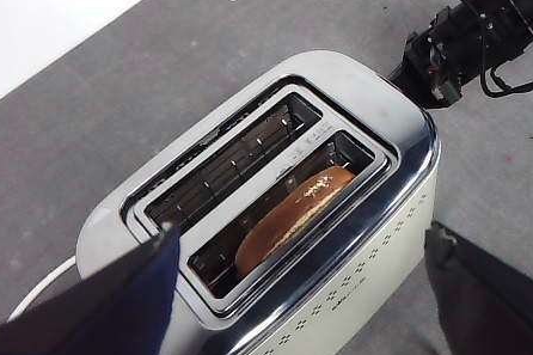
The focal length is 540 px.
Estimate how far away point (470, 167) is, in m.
0.554
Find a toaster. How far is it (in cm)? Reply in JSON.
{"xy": [249, 337], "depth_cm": 31.5}
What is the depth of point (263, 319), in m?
0.318
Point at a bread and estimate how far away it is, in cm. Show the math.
Pixel: (310, 197)
Edge pixels: (235, 265), (343, 168)
Size in the image = √((343 - 235)² + (265 - 168)²) = 145 px
True size ≈ 9.8 cm
Distance from the camera = focal length · true size / size in the image = 540 · 9.8 / 145 = 36.5 cm
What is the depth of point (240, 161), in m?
0.419
